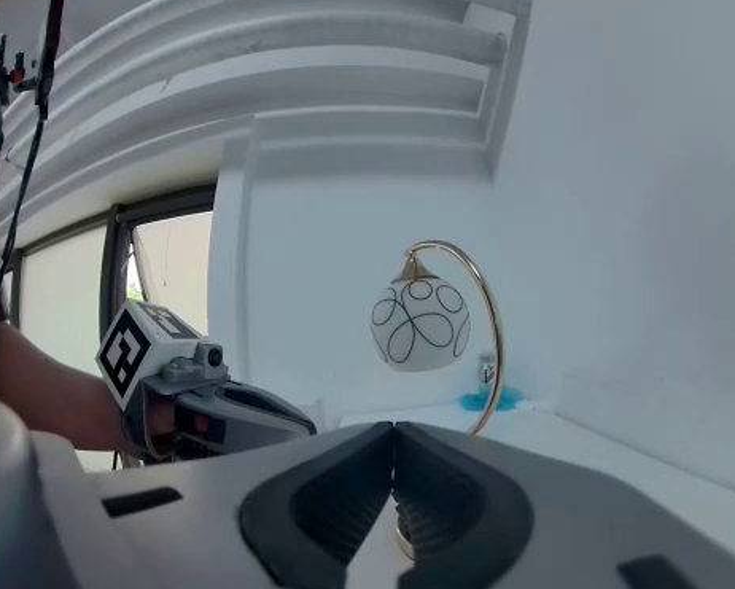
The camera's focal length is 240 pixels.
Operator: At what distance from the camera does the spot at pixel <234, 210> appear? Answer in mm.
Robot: Roughly 758 millimeters
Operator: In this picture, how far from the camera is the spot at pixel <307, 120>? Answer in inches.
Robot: Roughly 33.5 inches
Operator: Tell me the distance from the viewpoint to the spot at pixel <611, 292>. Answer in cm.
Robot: Roughly 36.3 centimeters
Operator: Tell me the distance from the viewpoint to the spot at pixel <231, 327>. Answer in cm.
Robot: Roughly 71.2 centimeters
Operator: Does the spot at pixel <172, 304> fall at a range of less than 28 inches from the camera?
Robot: Nope
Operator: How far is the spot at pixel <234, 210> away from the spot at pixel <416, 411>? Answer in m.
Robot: Roughly 0.899 meters
